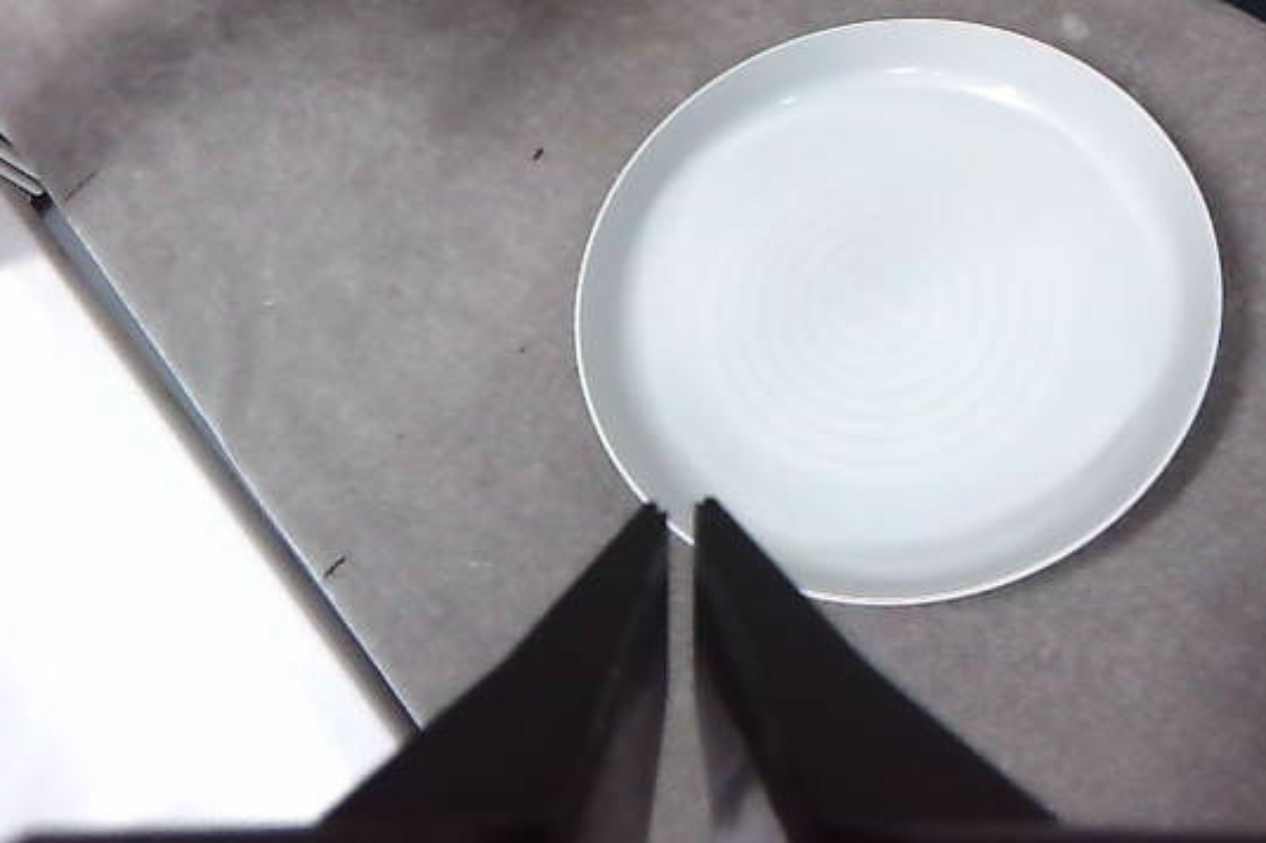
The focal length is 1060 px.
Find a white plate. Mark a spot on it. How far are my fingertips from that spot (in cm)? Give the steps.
Where the fingertips would meet: pixel (683, 535), depth ≈ 12.3 cm
White plate: pixel (901, 284), depth ≈ 32.7 cm
Ahead = object depth − fingertip depth = 32.7 − 12.3 = 20.4 cm
Right of the fingertips ≈ 6.8 cm
Down from the fingertips ≈ -2.8 cm
Distance = √(ahead² + right² + down²) = √(20.4² + 6.8² + (-2.8)²) = 21.7 cm
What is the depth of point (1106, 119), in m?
0.319
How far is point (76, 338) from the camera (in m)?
0.419
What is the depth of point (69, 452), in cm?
39.6
